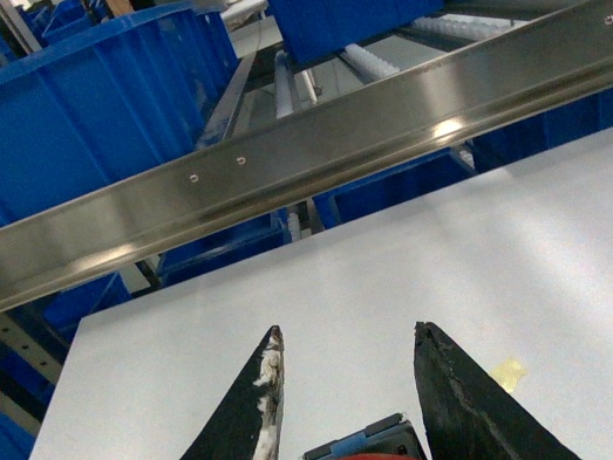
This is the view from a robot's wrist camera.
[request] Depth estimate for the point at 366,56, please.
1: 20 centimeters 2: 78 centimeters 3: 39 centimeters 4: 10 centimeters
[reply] 2: 78 centimeters
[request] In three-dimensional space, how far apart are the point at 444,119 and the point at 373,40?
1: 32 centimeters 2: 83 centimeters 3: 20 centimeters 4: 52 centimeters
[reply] 4: 52 centimeters
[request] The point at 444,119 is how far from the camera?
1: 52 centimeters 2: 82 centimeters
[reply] 1: 52 centimeters
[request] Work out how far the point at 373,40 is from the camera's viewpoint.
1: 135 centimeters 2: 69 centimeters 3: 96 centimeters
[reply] 3: 96 centimeters
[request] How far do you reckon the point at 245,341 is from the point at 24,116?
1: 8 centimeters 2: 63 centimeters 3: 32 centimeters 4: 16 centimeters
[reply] 3: 32 centimeters
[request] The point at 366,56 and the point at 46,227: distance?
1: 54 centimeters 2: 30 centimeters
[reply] 1: 54 centimeters
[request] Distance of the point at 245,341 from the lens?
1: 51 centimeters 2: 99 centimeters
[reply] 1: 51 centimeters
